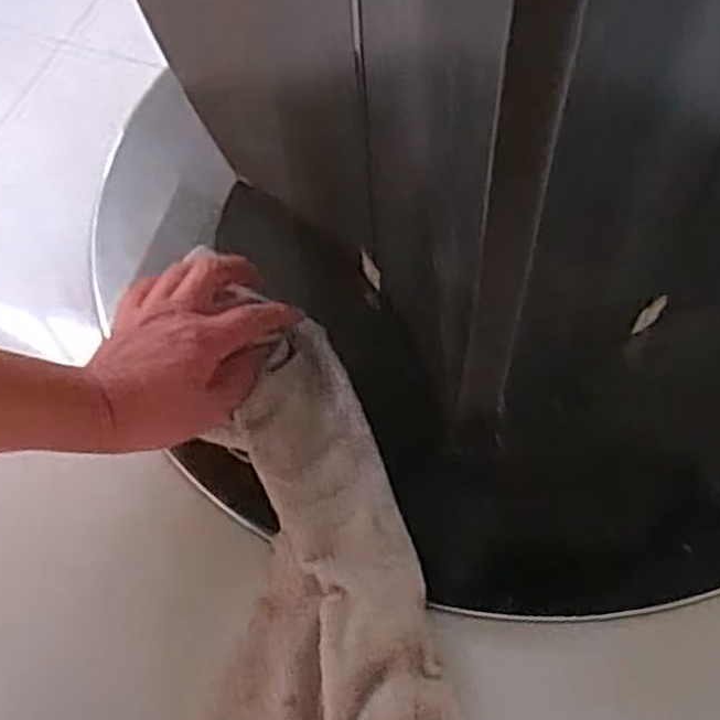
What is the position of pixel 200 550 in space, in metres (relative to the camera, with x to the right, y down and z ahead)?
(-0.090, 0.109, 0.462)

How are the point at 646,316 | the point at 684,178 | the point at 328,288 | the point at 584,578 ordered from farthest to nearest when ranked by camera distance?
the point at 328,288
the point at 646,316
the point at 584,578
the point at 684,178

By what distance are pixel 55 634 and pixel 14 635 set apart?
0.02 metres

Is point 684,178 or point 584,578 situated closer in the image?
point 684,178

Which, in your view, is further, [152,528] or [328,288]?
[328,288]

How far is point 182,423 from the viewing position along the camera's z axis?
43.2cm

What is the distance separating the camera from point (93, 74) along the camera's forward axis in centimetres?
65.9

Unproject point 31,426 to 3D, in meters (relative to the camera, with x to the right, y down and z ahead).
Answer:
(-0.154, 0.034, 0.401)

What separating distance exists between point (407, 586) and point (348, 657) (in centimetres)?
4.7

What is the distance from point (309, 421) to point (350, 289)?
0.473 feet

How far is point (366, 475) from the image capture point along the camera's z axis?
45.4cm

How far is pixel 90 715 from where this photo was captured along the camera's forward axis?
1.379 feet

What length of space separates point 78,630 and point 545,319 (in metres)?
0.31

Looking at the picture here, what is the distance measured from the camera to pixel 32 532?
46.7 cm

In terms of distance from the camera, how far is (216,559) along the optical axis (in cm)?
45.7

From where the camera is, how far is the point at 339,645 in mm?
393

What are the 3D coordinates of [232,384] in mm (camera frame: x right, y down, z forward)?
(-68, 16, 455)

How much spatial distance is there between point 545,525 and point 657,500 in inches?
2.55

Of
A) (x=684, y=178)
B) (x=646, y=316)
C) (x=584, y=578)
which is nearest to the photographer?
(x=684, y=178)

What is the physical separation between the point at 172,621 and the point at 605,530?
249 mm

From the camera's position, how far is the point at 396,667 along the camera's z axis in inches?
15.59

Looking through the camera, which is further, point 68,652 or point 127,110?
point 127,110

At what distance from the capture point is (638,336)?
1.724 feet
